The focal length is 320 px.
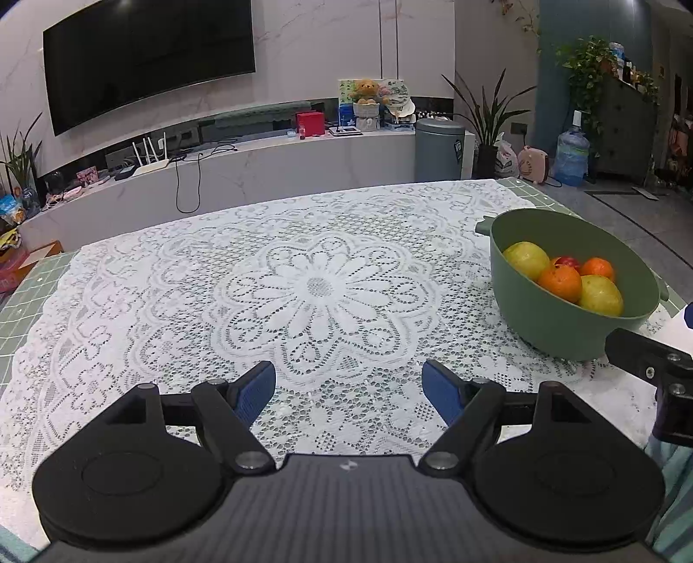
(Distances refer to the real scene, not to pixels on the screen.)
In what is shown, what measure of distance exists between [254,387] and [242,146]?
5.446ft

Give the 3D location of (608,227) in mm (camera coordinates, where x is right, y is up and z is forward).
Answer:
(1526, 364, 1406)

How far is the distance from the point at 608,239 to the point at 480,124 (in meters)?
1.789

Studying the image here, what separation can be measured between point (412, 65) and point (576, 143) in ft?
4.260

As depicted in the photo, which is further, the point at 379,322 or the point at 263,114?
the point at 263,114

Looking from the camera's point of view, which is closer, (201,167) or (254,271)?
(254,271)

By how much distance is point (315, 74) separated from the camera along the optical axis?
1477 millimetres

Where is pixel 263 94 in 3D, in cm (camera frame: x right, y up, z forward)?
(-45.1, 105.0, 147.4)

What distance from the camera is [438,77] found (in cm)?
162.5

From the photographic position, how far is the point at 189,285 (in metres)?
0.376

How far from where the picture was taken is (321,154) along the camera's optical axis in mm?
1516

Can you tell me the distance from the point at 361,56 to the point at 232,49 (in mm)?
712

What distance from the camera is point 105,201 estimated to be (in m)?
1.292

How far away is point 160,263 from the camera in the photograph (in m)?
0.423

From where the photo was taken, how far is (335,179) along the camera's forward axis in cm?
161.6

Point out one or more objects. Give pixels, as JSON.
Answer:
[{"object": "lace tablecloth", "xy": [320, 285]}]

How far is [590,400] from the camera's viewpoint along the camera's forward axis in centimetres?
21.7

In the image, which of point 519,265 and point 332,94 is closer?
point 519,265
